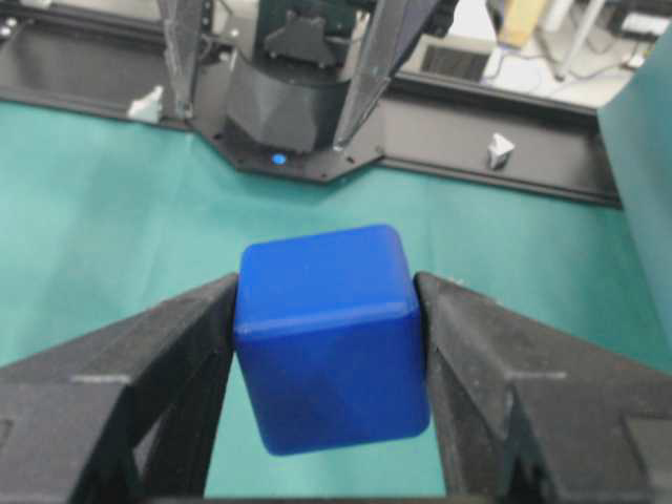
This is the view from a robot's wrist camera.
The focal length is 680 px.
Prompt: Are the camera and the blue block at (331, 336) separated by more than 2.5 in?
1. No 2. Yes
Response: 2

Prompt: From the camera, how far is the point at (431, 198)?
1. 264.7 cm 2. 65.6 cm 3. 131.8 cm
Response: 2

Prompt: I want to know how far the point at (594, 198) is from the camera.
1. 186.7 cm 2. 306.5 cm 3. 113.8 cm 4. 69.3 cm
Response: 4

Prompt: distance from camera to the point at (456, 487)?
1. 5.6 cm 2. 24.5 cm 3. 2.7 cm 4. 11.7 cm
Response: 4

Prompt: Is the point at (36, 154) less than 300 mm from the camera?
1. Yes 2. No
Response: 2

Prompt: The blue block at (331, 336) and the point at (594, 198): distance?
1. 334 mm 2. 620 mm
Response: 2

